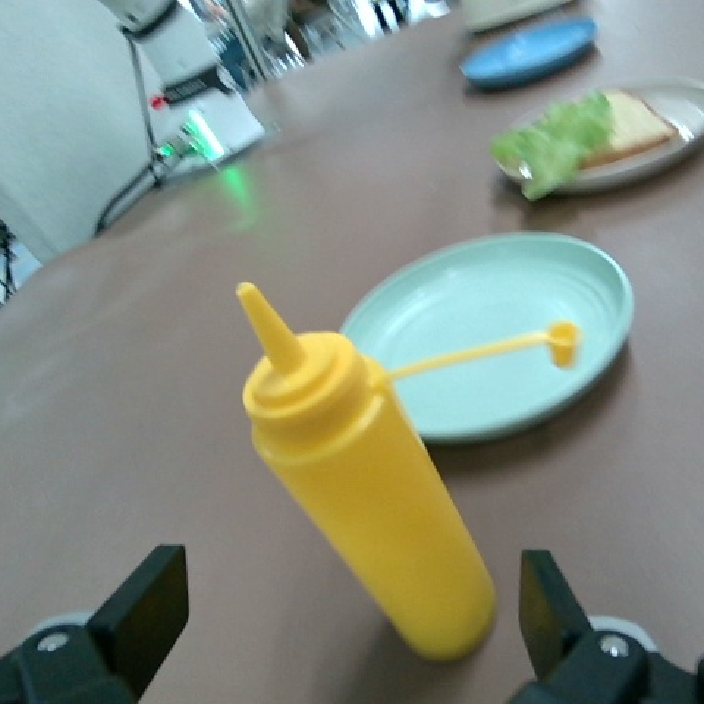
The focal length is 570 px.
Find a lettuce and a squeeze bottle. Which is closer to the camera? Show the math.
Lettuce: pixel (547, 150), depth ≈ 49.3 cm
Squeeze bottle: pixel (336, 436), depth ≈ 16.2 cm
Comparison: 16.2 < 49.3
Answer: squeeze bottle
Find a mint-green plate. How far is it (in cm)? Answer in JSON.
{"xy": [486, 289], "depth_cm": 42.9}
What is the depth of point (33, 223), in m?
1.02
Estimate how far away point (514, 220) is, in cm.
50.8
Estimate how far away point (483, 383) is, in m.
0.35
